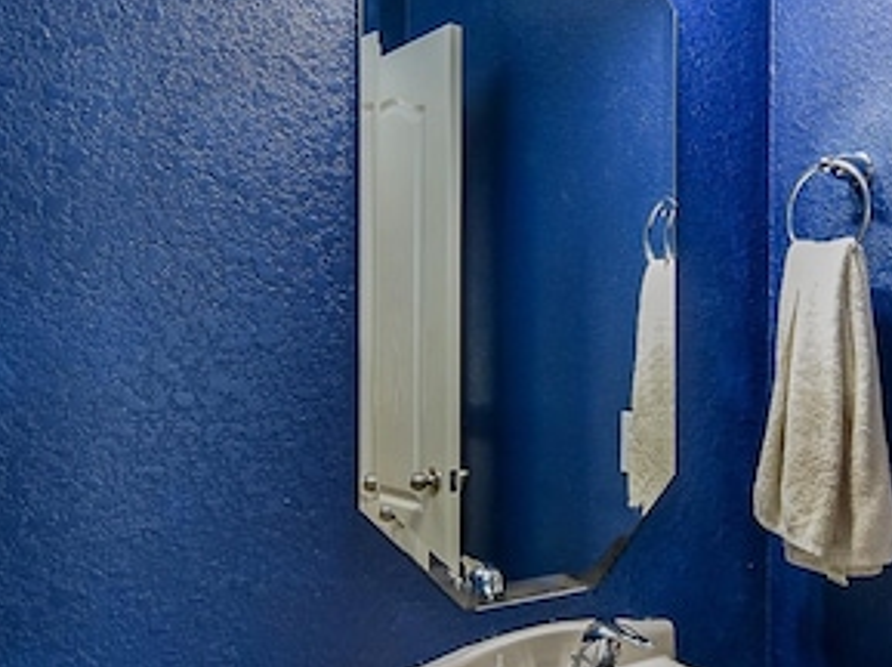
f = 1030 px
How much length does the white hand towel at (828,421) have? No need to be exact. Probably 0.38m.
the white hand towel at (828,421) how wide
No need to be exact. I'd put it at 0.13m.
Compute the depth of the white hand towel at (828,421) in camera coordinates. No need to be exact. Approximately 1.15m.
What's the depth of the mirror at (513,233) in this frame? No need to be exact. I'd estimate 1.15m.
